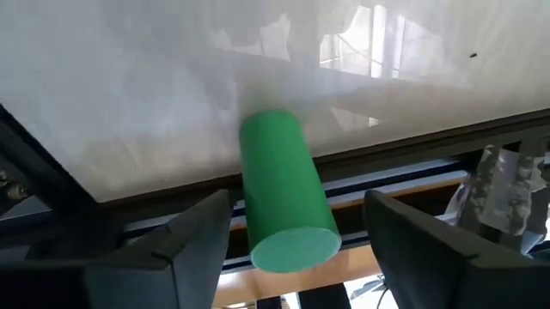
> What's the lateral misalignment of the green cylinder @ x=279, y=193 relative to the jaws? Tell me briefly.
My estimate is 0.9 cm to the left.
